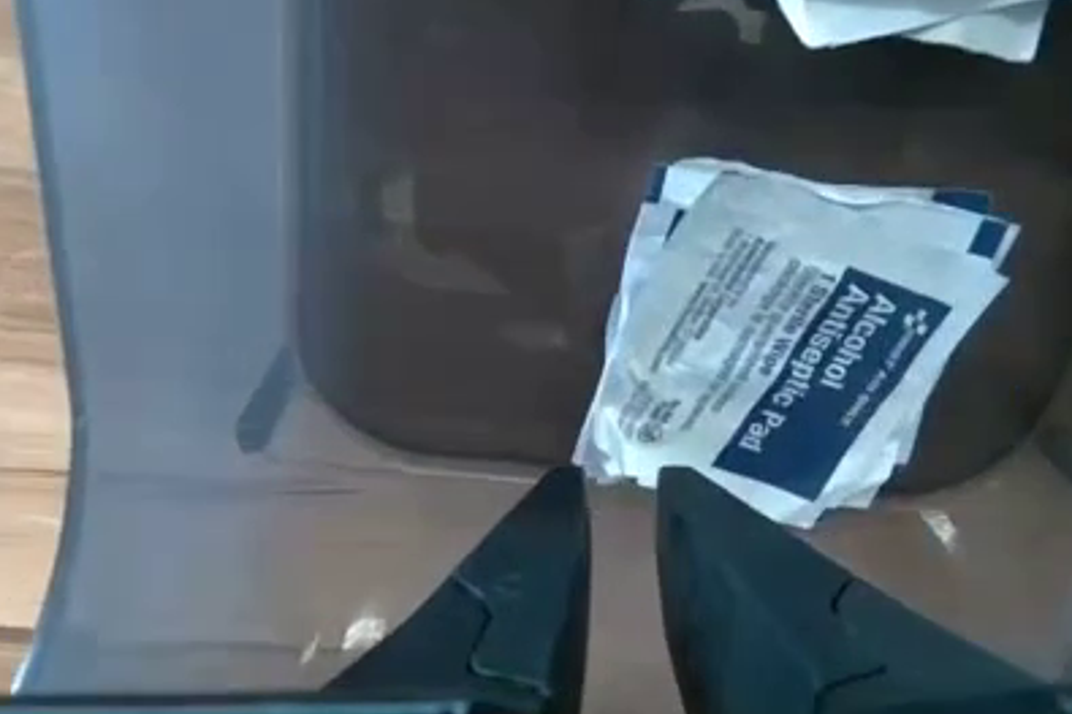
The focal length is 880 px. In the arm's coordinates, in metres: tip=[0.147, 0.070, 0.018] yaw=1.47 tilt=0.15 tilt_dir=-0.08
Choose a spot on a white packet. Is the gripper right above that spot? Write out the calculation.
White packet: at (791, 370)
Spot straight below the gripper: (621, 397)
Gap right in the picture ≈ 0.026 m
Gap up in the picture ≈ 0.003 m
Picture right, in the arm's axes = (cos(yaw), sin(yaw)) = (cos(1.47), sin(1.47)) = (0.101, 0.995)
Picture up, in the arm's axes = (-sin(yaw), cos(yaw)) = (-0.995, 0.101)
Move = gap right × picture right + gap up × picture up = 0.026 × (0.101, 0.995) + 0.003 × (-0.995, 0.101) = (0.000, 0.026) m
Goal = tip + move = (0.147, 0.070) + (0.000, 0.026) = (0.147, 0.096) m
Distance to move = √(0.000² + 0.026²) = 0.026 m
Lined up (within 0.02 m)? 0.026 ≥ 0.02, so no
